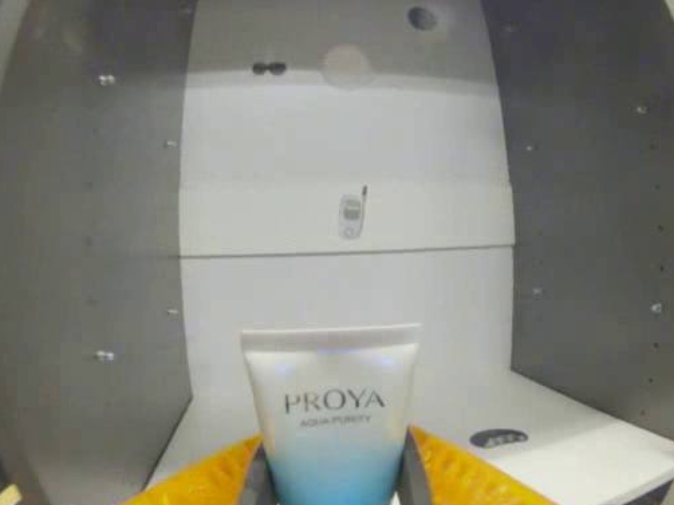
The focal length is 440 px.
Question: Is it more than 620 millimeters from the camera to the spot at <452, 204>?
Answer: No.

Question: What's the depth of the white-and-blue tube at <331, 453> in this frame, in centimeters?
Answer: Somewhere near 11.0 centimeters.

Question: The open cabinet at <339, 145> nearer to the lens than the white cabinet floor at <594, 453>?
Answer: No.

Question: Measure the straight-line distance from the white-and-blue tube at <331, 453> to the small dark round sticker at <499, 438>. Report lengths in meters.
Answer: Around 0.258 meters.

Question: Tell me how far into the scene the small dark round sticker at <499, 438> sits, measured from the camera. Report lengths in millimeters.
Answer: The depth is 303 millimeters.

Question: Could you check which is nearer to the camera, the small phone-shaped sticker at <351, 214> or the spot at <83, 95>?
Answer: That would be the spot at <83, 95>.

